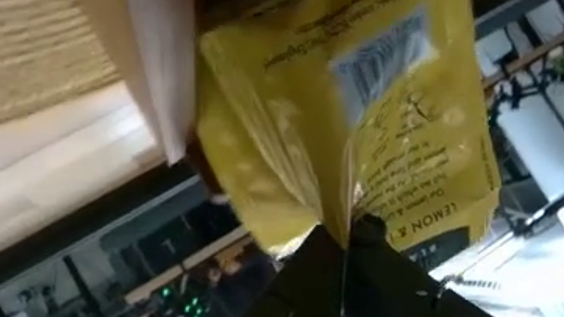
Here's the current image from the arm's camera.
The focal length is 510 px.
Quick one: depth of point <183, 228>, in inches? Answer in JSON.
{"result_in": 112.0}
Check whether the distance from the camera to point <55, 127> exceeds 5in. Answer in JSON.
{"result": true}
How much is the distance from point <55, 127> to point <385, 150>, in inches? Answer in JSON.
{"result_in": 6.0}
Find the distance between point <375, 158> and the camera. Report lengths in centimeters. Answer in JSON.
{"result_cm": 10.7}
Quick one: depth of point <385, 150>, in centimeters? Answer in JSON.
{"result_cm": 10.8}
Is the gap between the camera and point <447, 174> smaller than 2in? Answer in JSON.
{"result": false}
